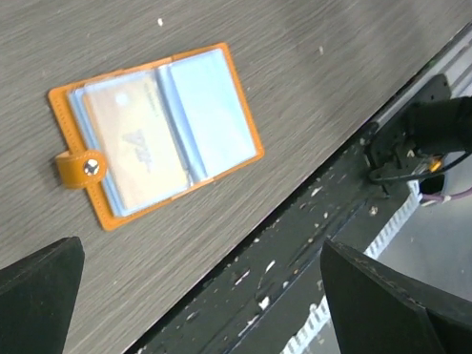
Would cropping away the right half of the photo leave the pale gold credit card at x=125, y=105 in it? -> yes
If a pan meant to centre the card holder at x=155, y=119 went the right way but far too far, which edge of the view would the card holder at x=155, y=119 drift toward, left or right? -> right
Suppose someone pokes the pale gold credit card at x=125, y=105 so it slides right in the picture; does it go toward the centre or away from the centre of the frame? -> toward the centre
